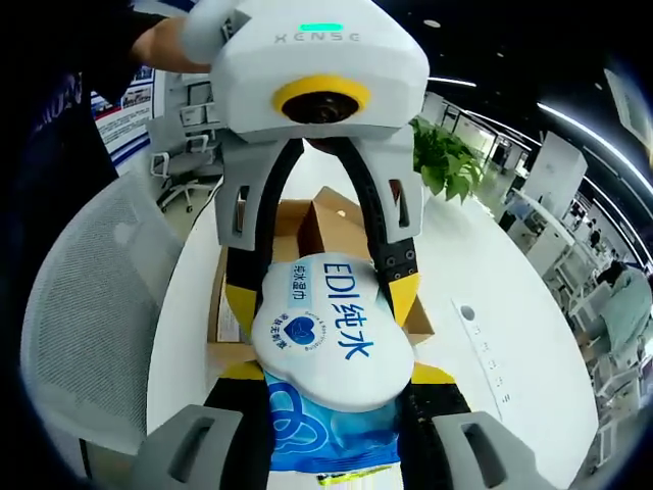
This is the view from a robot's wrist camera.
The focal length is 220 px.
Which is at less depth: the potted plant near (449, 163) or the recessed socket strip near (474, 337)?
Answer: the recessed socket strip
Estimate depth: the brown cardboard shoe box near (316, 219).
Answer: approximately 374 millimetres
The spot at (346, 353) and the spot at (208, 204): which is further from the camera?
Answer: the spot at (208, 204)
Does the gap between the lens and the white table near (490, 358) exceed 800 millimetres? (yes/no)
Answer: no
